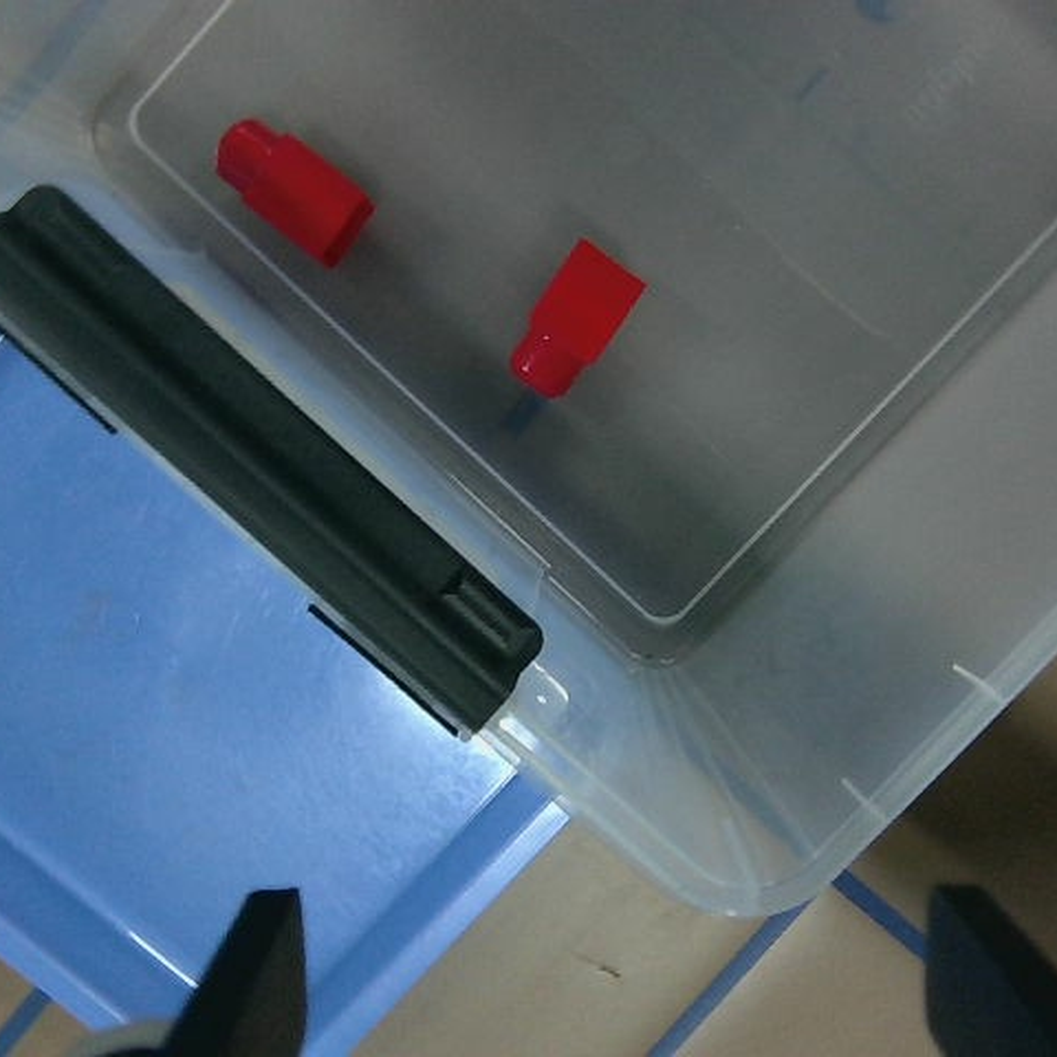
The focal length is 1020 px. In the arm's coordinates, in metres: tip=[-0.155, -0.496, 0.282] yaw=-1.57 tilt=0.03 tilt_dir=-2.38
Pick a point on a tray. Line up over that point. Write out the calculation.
Tray: at (95, 661)
Spot straight below the gripper: (558, 589)
Offset right in the image ~ -0.198 m
Offset up in the image ~ -0.031 m
Image right, in the arm's axes = (cos(yaw), sin(yaw)) = (cos(-1.57), sin(-1.57)) = (0.001, -1.000)
Image up, in the arm's axes = (-sin(yaw), cos(yaw)) = (1.000, 0.001)
Move = offset right * image right + offset up * image up = -0.198 * (0.001, -1.000) + (-0.031) * (1.000, 0.001) = (-0.031, 0.198) m
Goal = tip + move = (-0.155, -0.496) + (-0.031, 0.198) = (-0.186, -0.298) m
Distance to move = sqrt((-0.031)**2 + 0.198**2) = 0.200 m
Already lined up (within 0.02 m)? 0.200 >= 0.02, so no
